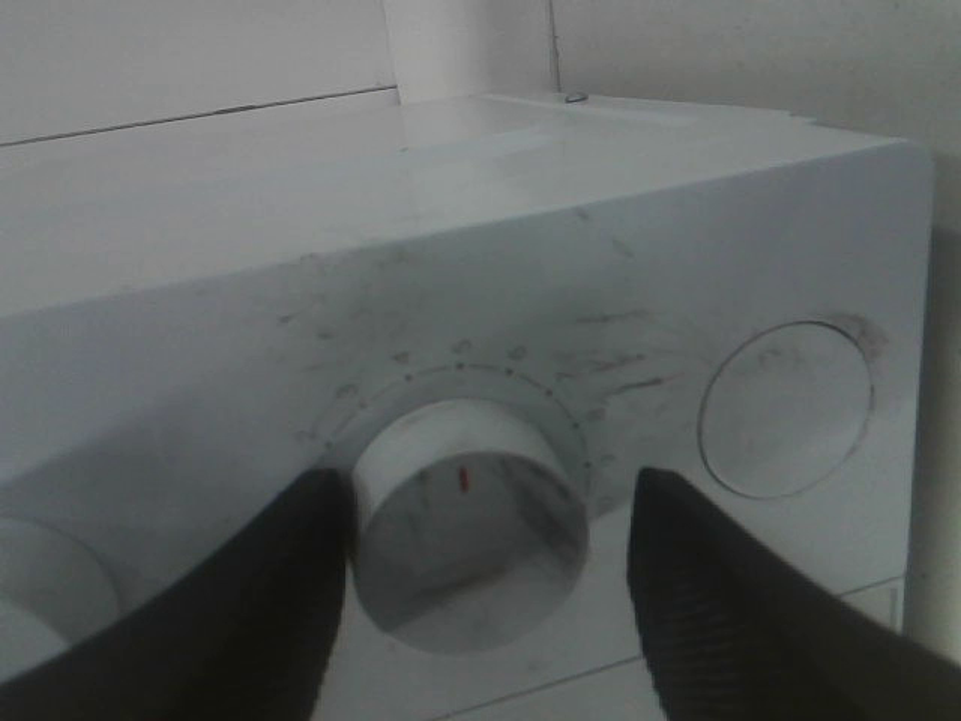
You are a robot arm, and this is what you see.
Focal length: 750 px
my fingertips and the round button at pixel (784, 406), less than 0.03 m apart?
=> no
